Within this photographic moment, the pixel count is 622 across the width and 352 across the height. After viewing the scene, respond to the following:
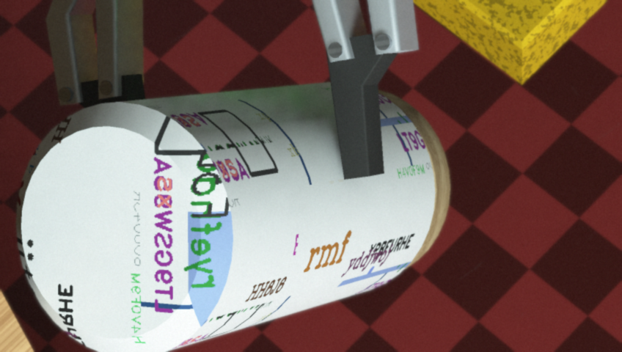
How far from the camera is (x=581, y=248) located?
1.575 metres

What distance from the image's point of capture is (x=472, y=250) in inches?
62.31

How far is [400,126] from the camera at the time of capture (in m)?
0.635

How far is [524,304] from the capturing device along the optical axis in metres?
1.558

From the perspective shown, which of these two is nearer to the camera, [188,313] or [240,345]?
[188,313]

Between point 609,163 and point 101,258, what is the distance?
1.102 meters

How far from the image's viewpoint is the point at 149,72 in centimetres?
168.1

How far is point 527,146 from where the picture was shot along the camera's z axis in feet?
5.314

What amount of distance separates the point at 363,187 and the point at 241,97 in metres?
0.045

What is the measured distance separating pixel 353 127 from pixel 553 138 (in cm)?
105.1

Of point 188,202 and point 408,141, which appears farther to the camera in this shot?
point 408,141

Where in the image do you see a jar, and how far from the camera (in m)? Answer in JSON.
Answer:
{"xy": [218, 213], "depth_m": 0.529}

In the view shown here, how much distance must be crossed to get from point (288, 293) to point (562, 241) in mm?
1025

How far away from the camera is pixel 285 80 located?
1666 millimetres

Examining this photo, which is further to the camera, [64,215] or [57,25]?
[57,25]

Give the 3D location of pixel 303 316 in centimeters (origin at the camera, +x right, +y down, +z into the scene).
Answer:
(-0.6, 10.7, 157.0)

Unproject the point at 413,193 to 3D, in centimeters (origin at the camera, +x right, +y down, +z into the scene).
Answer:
(3.1, 0.5, 62.8)

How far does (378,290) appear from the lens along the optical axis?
1574mm
